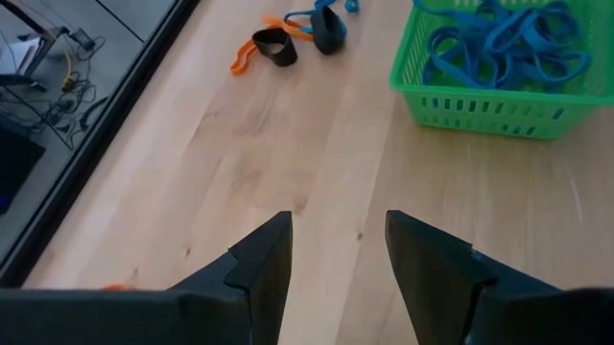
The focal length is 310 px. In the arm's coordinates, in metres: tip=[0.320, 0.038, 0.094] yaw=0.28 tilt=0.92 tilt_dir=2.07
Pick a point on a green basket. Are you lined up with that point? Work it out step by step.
Green basket: at (528, 113)
Going straight down, the gripper lands at: (371, 286)
Gap right in the image ≈ 0.099 m
Gap up in the image ≈ 0.077 m
Image right, in the arm's axes = (cos(yaw), sin(yaw)) = (cos(0.28), sin(0.28)) = (0.961, 0.276)
Image up, in the arm's axes = (-sin(yaw), cos(yaw)) = (-0.276, 0.961)
Move = gap right × image right + gap up × image up = 0.099 × (0.961, 0.276) + 0.077 × (-0.276, 0.961) = (0.074, 0.101) m
Target = tip + move = (0.320, 0.038) + (0.074, 0.101) = (0.394, 0.139) m
Distance to move = √(0.074² + 0.101²) = 0.125 m
Lined up (within 0.02 m)? 0.125 ≥ 0.02, so no
